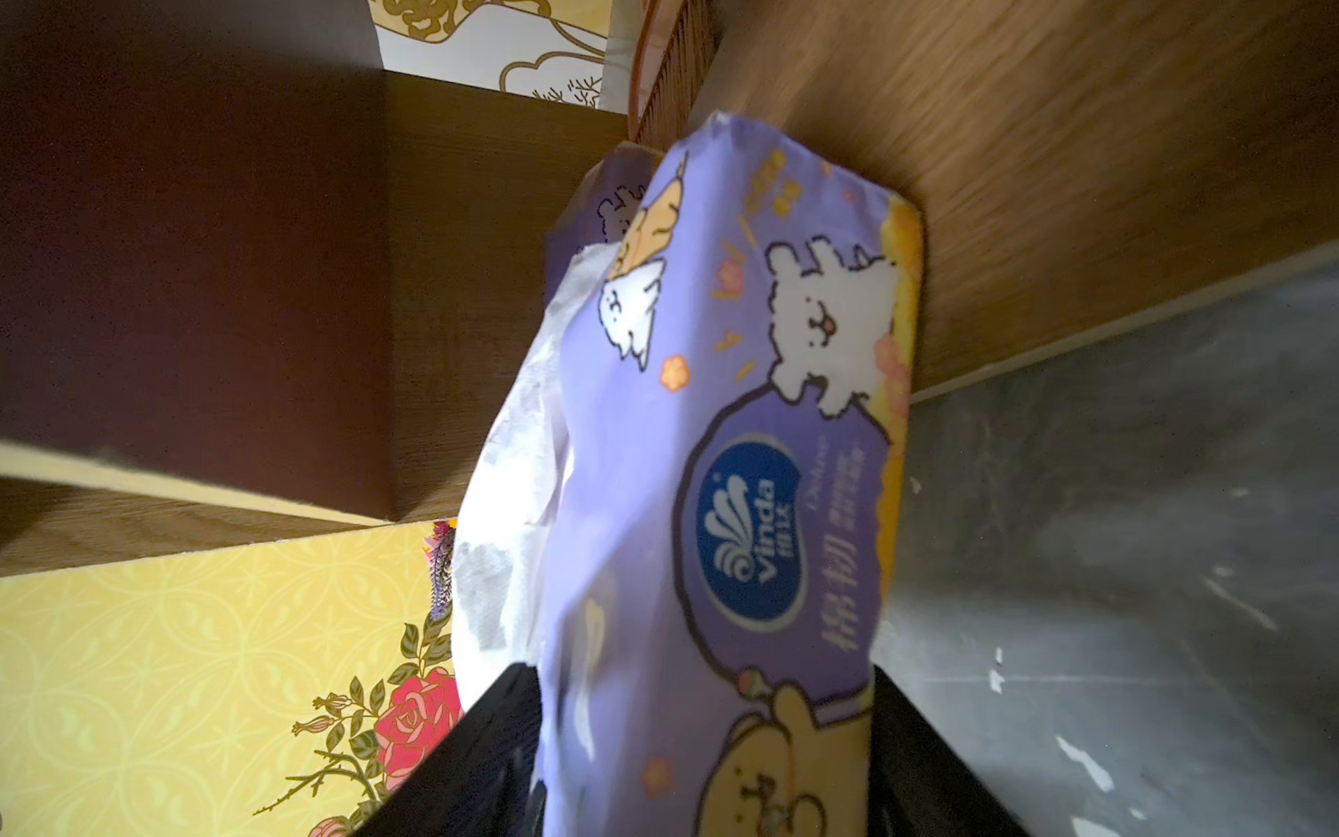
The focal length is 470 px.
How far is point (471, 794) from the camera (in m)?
0.070
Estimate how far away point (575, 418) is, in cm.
9.9
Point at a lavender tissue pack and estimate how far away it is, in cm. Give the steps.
Location: (736, 353)
Endpoints: (570, 468), (898, 499)
Apparent size = sqrt((898 - 570)^2 + (499 - 468)^2) = 329 px
True size ≈ 6.3 cm
Depth = focal length * true size / apparent size = 470 * 6.3 / 329 = 9.0 cm
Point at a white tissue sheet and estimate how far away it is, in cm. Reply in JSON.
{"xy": [509, 510], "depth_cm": 12.8}
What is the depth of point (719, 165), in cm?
8.9
